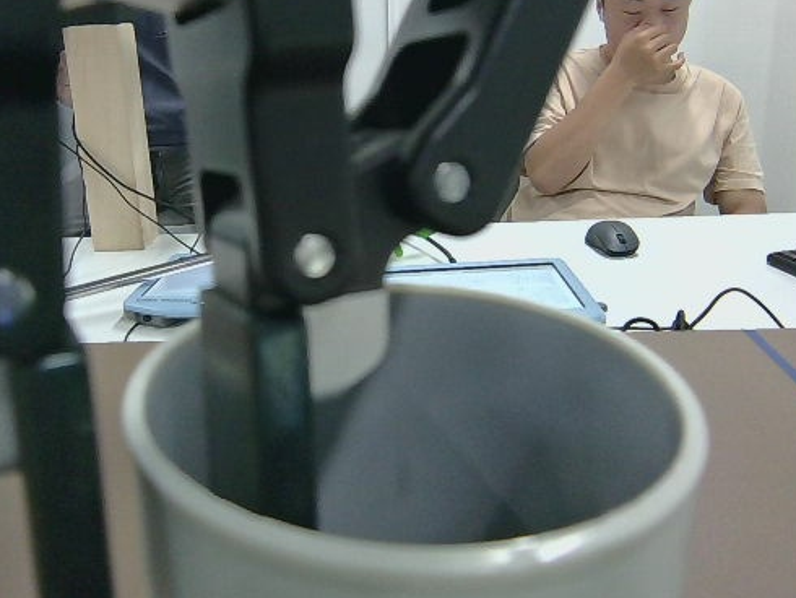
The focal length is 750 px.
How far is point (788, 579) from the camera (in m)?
0.402
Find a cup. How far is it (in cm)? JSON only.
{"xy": [514, 457], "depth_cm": 15.0}
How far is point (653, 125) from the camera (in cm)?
155.8
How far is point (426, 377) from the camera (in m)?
0.154
